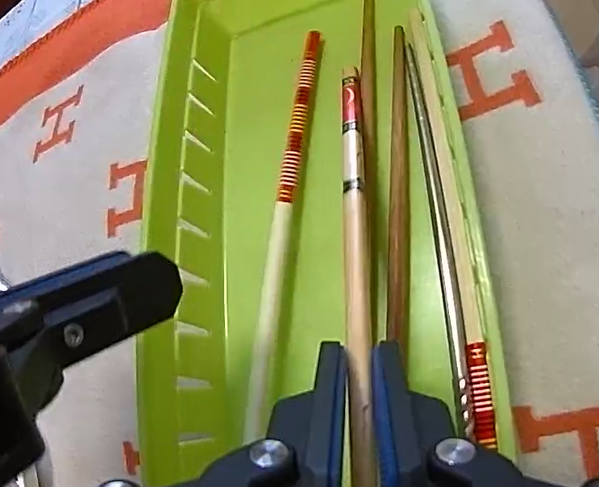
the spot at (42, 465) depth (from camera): 23 cm
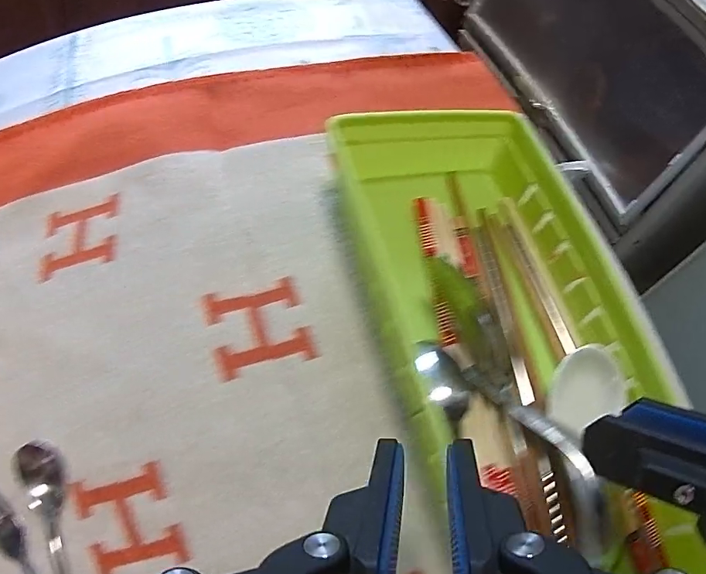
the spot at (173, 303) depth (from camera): 21 cm
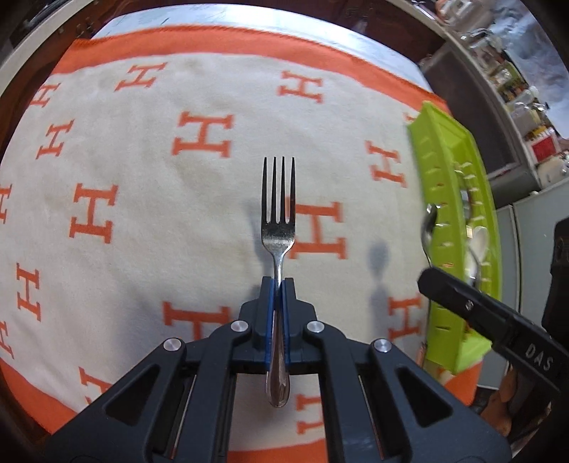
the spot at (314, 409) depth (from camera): 12 cm
